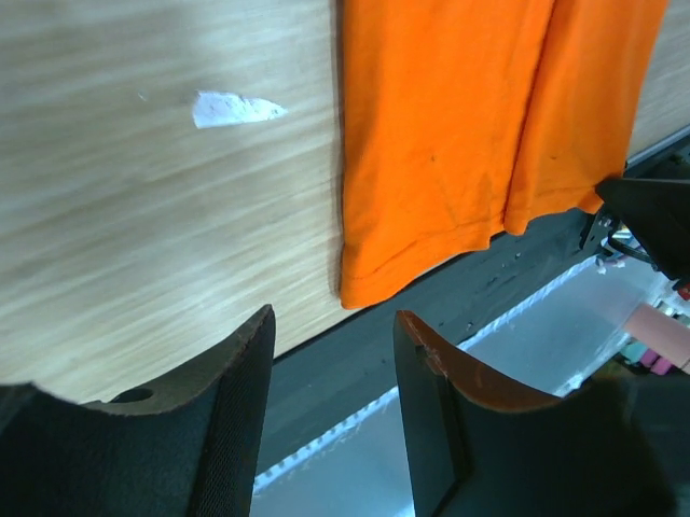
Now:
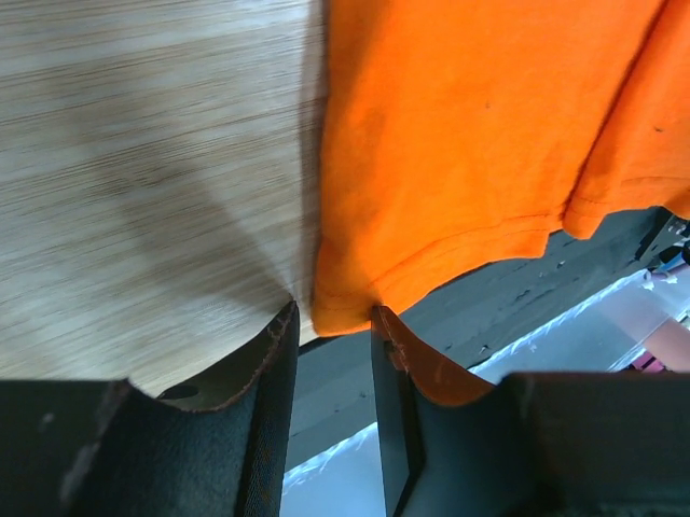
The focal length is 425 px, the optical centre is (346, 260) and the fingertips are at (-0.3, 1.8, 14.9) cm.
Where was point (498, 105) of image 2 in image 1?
[439, 158]
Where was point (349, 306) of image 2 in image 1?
[364, 286]
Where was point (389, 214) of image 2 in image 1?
[383, 226]
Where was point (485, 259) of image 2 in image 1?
[450, 253]
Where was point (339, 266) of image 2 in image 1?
[356, 259]
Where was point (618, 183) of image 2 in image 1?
[533, 195]
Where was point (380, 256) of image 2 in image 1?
[379, 253]
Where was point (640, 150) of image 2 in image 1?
[545, 172]
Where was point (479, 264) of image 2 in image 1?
[447, 257]
